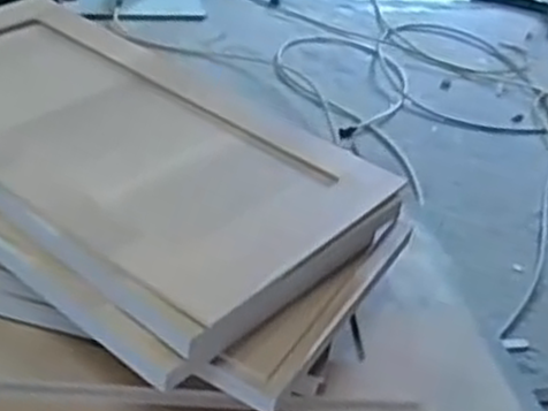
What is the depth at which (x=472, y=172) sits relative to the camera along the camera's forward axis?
87.57 inches

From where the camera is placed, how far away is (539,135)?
2.412m

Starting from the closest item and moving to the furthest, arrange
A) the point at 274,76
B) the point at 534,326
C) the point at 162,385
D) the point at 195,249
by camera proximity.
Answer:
1. the point at 162,385
2. the point at 195,249
3. the point at 534,326
4. the point at 274,76

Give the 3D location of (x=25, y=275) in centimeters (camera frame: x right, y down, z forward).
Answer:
(-18.1, 5.1, 62.6)

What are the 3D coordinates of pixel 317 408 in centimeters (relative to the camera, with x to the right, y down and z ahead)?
(3.3, 15.7, 68.1)

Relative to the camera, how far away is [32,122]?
27.65 inches

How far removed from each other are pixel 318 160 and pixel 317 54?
2000 millimetres

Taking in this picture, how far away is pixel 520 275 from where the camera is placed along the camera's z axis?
6.426 feet

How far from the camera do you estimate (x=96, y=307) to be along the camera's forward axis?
0.595 meters

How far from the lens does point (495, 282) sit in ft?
6.250

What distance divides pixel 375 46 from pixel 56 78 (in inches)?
83.08

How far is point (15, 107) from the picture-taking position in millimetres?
714

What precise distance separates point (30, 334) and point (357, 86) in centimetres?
199.6

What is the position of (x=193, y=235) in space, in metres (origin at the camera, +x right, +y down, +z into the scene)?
(-0.058, 0.022, 0.629)

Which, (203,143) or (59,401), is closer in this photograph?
(59,401)

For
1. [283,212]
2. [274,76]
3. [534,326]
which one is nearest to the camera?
[283,212]

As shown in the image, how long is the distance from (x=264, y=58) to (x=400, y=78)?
40.4 cm

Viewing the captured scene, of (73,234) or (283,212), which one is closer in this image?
(73,234)

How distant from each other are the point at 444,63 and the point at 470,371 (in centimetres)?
202.9

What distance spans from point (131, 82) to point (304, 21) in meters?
2.127

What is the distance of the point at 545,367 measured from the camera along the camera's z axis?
1.709 meters

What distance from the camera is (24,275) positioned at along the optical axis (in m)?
0.626

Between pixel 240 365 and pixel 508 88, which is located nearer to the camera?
pixel 240 365
